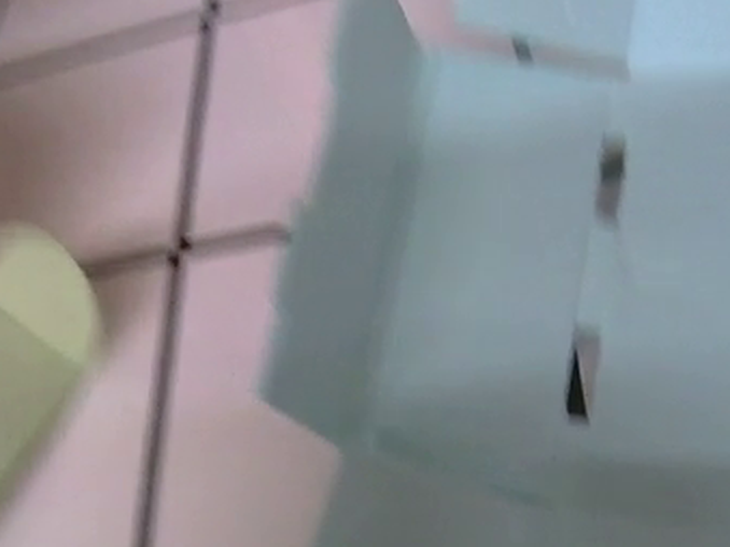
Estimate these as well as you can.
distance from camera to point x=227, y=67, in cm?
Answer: 27.6 cm
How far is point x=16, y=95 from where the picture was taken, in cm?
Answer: 30.3 cm
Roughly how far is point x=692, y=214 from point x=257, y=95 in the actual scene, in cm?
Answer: 13.2 cm
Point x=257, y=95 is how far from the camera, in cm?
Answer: 26.4 cm
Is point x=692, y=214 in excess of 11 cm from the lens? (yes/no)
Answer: yes
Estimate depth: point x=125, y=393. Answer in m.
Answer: 0.215 m
